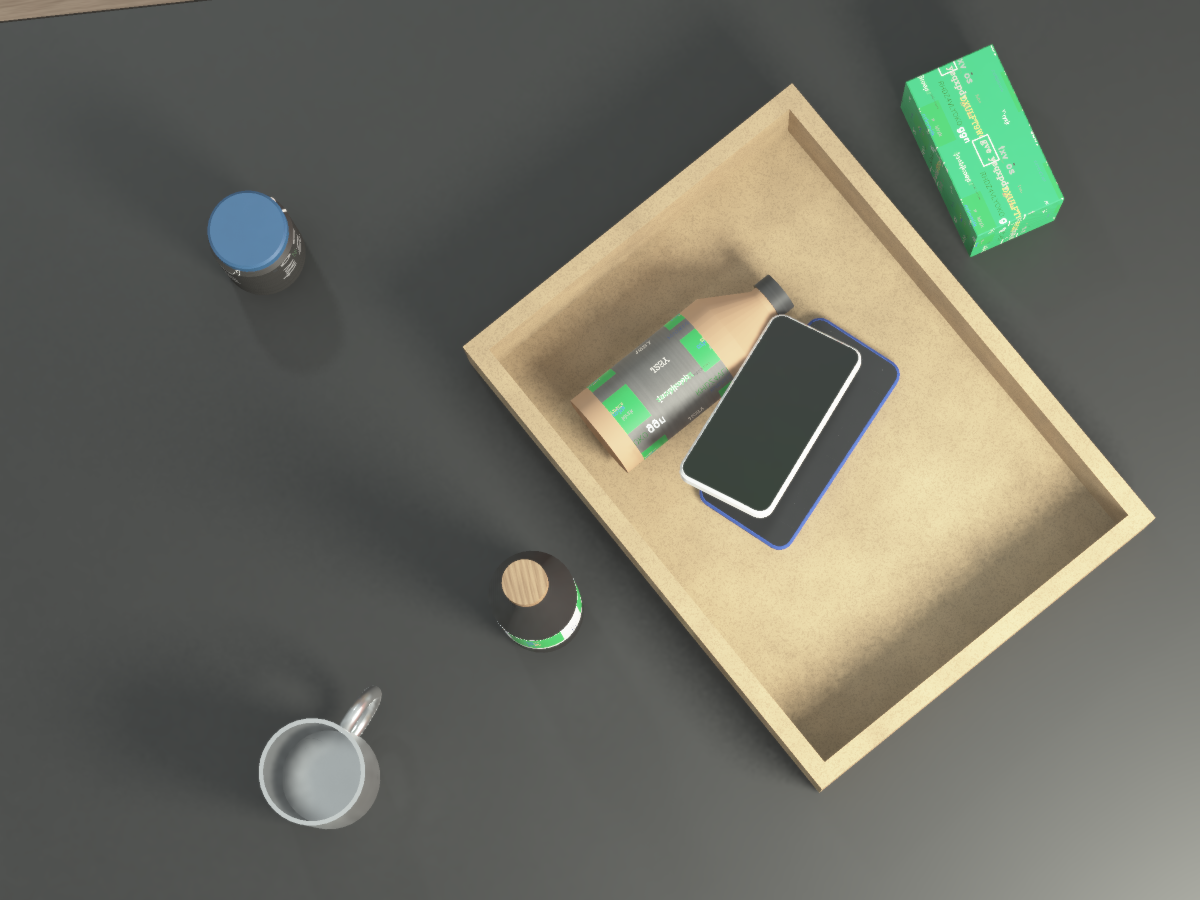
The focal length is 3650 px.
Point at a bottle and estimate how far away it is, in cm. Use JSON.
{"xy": [677, 372], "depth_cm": 257.4}
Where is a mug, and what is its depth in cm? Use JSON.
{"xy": [323, 768], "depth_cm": 261.2}
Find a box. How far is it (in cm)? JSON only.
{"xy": [981, 150], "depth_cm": 257.2}
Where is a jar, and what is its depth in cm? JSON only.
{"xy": [256, 242], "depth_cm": 256.2}
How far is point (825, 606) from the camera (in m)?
2.615
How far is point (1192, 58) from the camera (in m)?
2.659
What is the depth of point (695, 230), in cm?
265.3
